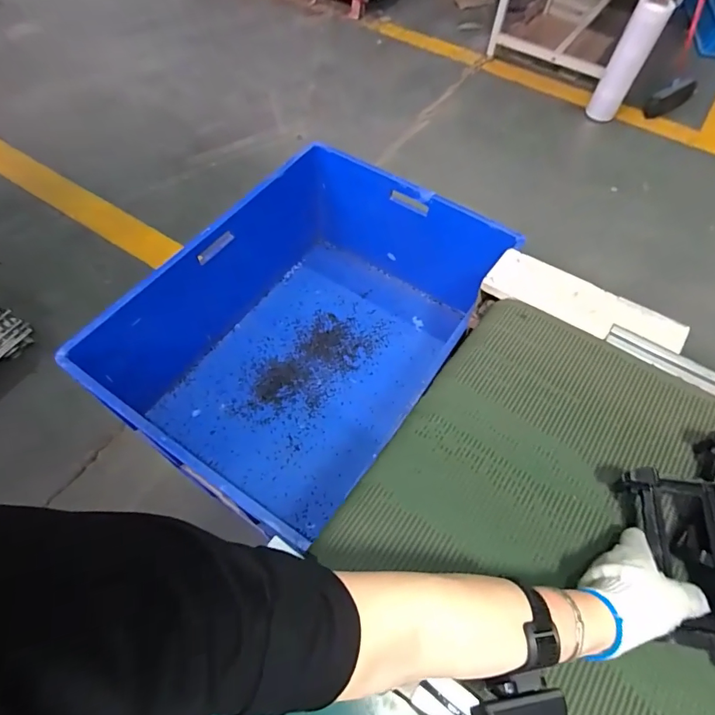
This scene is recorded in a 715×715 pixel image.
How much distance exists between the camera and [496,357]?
653mm

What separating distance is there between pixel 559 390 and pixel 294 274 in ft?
2.88

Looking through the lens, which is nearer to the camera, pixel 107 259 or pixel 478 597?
pixel 478 597

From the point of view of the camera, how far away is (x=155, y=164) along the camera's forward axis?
2007mm

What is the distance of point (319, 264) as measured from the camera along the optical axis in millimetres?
1319

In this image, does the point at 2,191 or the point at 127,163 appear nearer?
the point at 2,191

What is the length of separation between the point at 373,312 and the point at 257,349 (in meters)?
0.34

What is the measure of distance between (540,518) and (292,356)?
0.79 meters

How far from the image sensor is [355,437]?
1.07 metres

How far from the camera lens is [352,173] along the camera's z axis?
44.70 inches

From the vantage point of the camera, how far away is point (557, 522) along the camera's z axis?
529mm

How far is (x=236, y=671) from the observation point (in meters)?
0.23

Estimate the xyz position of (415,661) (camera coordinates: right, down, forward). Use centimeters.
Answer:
(4.0, 21.0, 30.5)

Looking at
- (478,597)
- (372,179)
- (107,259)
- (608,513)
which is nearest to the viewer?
(478,597)

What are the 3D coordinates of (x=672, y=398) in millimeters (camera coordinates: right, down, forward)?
(439, 57, 615)

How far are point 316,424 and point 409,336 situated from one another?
35.4 centimetres

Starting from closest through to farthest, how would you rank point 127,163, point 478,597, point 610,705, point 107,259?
point 478,597, point 610,705, point 107,259, point 127,163

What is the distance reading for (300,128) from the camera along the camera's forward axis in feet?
6.84

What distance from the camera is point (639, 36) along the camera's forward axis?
1.98 meters

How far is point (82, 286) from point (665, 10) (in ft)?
8.65

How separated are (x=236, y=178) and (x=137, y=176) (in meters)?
0.46

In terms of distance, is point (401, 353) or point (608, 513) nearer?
point (608, 513)

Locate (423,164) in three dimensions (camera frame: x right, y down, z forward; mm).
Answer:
(328, -963, 2199)
